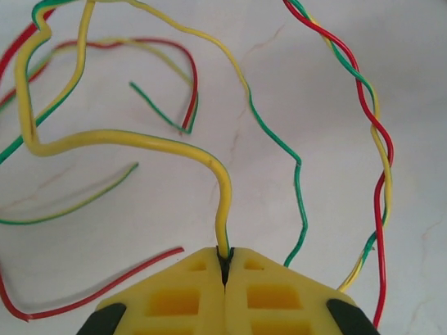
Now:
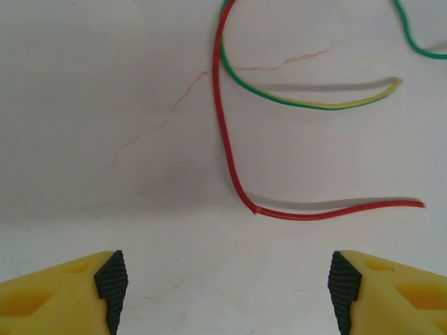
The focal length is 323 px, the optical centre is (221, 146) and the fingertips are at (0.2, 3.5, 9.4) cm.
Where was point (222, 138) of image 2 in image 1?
out of view
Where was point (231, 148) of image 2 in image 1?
[1, 274]
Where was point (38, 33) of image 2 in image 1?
out of view
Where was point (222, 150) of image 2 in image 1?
out of view
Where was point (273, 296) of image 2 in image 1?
out of view
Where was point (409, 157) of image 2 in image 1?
[160, 216]
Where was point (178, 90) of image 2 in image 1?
out of view
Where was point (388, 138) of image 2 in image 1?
[136, 210]
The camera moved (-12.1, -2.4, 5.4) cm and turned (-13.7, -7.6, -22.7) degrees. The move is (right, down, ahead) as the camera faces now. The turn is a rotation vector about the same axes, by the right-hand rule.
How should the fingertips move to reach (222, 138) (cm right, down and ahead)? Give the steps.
Match in image 1: out of view, so can't triangulate
Depth by eye ≈ 16.1 cm
Right of the camera = (x - centre x) * depth / focal length = (222 - 221) * 16.1 / 323 = 0.0 cm
Down from the camera = (y - centre y) * depth / focal length = (138 - 146) * 16.1 / 323 = -0.4 cm
Offset = (right, down, depth) - fingertips = (0.0, -0.4, 16.1) - (0.2, 3.5, 9.4) = (-0.2, -3.9, 6.7) cm
Between the fingers? no
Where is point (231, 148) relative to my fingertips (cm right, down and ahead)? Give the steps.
Match in image 1: (1, 274)
Lens distortion: small
Corrected for the turn = (1, 274) rotated by (13.7, 7.6, 22.7) degrees = (50, 111)
Disparity in x = 50 - 231 = -181 px
Pixels from centre = 50 - 221 = -171 px
Depth = (focal length * move right - pixels from centre * move ahead) / disparity = (323 * (-12.1) - (-171) * 5.4) / (-181) = (-3908.3 - (-923.4)) / (-181) = -2984.9 / (-181) = 16.5 cm
Right of the camera = (x - centre x) * depth / focal length = (231 - 221) * 16.5 / 323 = 0.5 cm
Down from the camera = (y - centre y) * depth / focal length = (148 - 146) * 16.5 / 323 = 0.1 cm
Offset = (right, down, depth) - fingertips = (0.5, 0.1, 16.5) - (0.2, 3.5, 9.4) = (0.3, -3.4, 7.1) cm
Between the fingers? no
